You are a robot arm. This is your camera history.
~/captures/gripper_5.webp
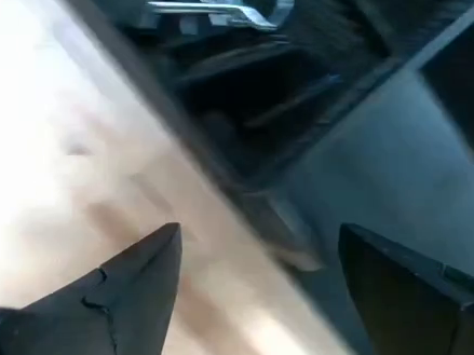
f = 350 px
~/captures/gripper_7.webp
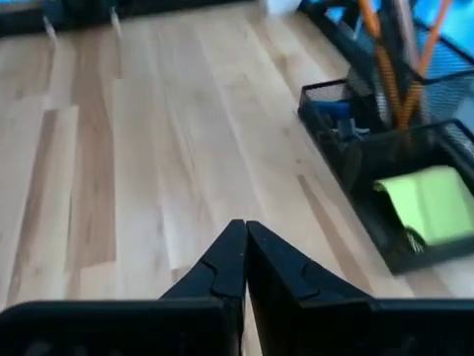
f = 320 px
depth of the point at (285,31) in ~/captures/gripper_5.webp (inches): 4.7
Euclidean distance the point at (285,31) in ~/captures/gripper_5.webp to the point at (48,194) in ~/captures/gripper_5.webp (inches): 3.7
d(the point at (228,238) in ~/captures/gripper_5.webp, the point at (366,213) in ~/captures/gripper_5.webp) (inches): 2.0
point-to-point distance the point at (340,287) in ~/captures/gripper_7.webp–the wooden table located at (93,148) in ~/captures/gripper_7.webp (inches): 13.5
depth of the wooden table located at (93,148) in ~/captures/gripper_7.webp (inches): 13.7
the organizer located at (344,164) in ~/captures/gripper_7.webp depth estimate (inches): 11.9
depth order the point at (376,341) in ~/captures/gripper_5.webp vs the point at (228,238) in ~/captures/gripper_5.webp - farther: point at (228,238) in ~/captures/gripper_5.webp
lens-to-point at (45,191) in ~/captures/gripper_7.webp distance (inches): 12.3
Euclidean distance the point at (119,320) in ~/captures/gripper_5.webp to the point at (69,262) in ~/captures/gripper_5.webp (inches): 2.1
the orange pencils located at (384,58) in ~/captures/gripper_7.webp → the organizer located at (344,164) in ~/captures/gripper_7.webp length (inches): 4.0
